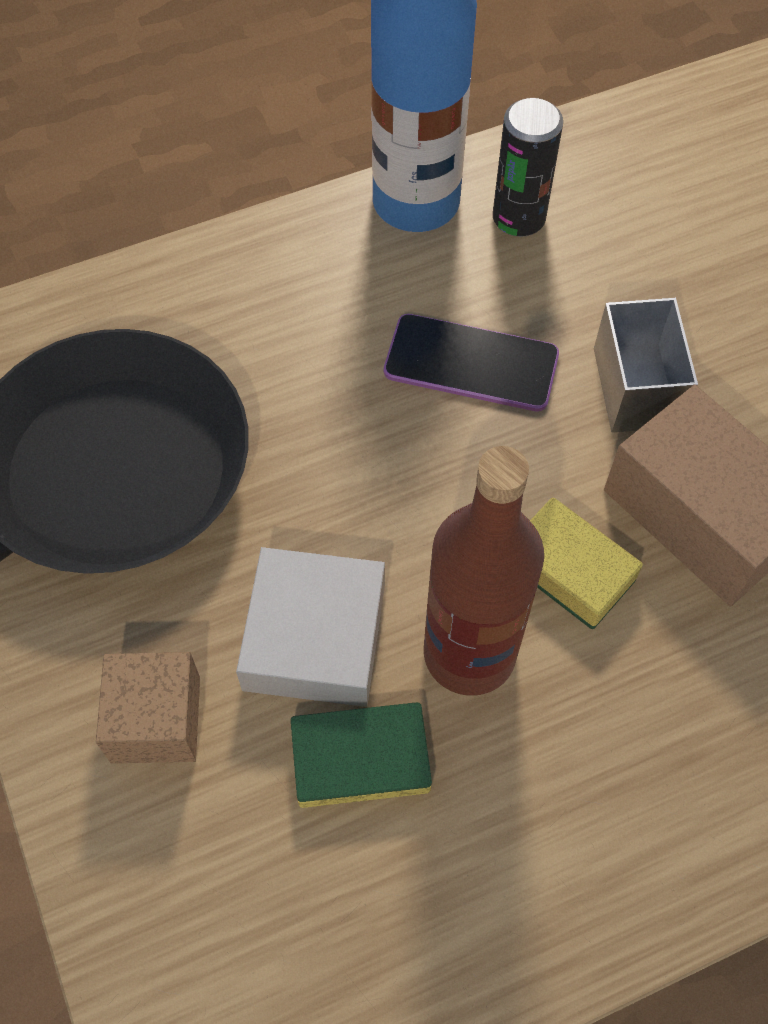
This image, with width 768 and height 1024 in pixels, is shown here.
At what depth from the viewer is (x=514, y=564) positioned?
78.0 centimetres

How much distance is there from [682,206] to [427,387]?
337 mm

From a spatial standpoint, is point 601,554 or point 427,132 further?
point 427,132

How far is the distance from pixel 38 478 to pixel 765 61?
34.61 inches

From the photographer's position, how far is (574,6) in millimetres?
2633

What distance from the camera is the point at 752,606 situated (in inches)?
39.30

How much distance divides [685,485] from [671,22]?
1.987m

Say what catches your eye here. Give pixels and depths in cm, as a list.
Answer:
- box (148, 708): 89.6 cm

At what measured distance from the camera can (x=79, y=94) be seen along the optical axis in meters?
2.506

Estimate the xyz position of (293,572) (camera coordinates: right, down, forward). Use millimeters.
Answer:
(-72, 48, 961)

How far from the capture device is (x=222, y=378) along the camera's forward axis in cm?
105.0

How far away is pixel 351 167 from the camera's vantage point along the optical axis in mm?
2414

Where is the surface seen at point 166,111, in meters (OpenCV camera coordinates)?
(-0.449, -0.827, 2.484)

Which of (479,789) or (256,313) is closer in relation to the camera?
(479,789)

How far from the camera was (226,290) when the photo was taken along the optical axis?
1.148 meters

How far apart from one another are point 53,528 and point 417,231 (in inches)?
17.93

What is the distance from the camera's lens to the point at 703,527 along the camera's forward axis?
954 millimetres

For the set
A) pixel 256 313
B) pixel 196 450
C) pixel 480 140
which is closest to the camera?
pixel 196 450
